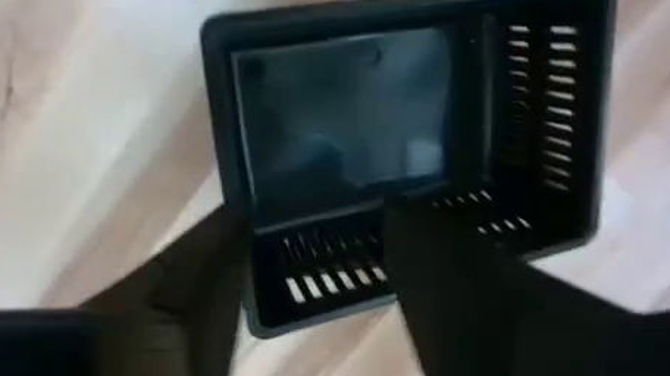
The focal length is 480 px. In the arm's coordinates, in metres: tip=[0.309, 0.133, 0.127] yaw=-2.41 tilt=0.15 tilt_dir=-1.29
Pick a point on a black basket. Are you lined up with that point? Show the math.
Black basket: at (490, 152)
Spot straight below the gripper: (275, 117)
Gap right in the image ≈ 0.112 m
Gap up in the image ≈ -0.020 m
Image right, in the arm's axes = (cos(yaw), sin(yaw)) = (cos(-2.41), sin(-2.41)) = (-0.744, -0.668)
Image up, in the arm's axes = (-sin(yaw), cos(yaw)) = (0.668, -0.744)
Move = gap right × image right + gap up × image up = 0.112 × (-0.744, -0.668) + (-0.020) × (0.668, -0.744) = (-0.097, -0.060) m
Goal = tip + move = (0.309, 0.133) + (-0.097, -0.060) = (0.212, 0.073) m
Distance to move = √((-0.097)² + (-0.060)²) = 0.114 m
Lined up (within 0.02 m)? 0.114 ≥ 0.02, so no
